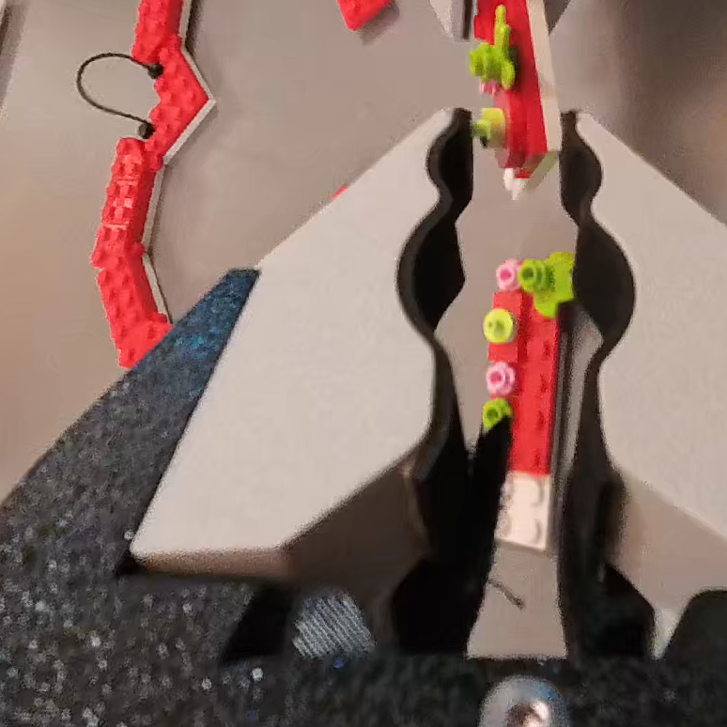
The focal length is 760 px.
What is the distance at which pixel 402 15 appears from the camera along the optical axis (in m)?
0.216

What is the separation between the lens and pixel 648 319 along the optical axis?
8.3cm

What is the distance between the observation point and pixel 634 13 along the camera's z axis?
165 millimetres

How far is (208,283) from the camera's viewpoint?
0.879ft

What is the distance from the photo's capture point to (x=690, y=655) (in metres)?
0.060
